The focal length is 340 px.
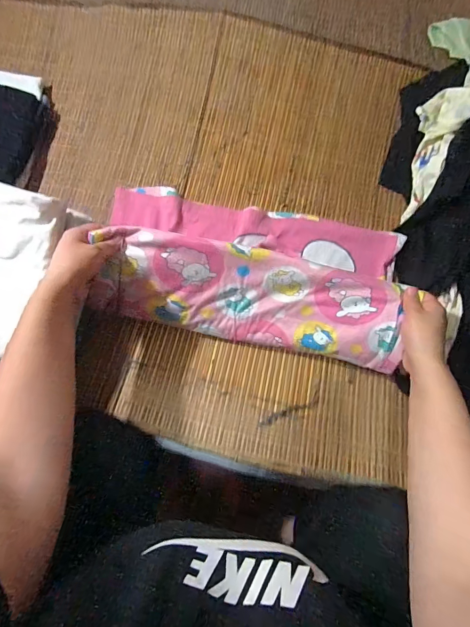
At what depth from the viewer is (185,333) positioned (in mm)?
545

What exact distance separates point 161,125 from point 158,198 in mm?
154

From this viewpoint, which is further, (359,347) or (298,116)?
(298,116)

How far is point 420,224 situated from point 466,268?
10.3cm

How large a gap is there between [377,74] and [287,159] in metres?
0.233

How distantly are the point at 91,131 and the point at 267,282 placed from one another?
1.485 feet

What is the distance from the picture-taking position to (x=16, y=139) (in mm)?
608

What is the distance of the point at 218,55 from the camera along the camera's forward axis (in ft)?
2.082

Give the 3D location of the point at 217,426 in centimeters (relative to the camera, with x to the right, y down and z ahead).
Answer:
(-2.5, 16.2, 49.0)

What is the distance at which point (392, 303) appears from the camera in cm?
45.6

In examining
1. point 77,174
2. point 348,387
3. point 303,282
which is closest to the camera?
point 303,282

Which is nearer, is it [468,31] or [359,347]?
[359,347]

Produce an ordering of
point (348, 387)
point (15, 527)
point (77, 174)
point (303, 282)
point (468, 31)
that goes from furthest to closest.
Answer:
1. point (468, 31)
2. point (77, 174)
3. point (348, 387)
4. point (303, 282)
5. point (15, 527)

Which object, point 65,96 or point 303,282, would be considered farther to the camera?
point 65,96

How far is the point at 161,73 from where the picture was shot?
2.109 feet

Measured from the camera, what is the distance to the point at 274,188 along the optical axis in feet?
2.017

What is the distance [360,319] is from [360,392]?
0.405 ft

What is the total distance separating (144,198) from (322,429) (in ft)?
1.569

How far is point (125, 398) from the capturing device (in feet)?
1.644

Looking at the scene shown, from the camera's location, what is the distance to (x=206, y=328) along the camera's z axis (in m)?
0.516

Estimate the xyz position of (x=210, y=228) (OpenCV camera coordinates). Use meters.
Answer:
(-0.043, -0.146, 0.587)

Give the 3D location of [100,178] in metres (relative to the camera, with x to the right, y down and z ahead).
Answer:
(-0.242, -0.243, 0.614)

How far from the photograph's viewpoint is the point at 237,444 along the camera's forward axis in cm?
48.0
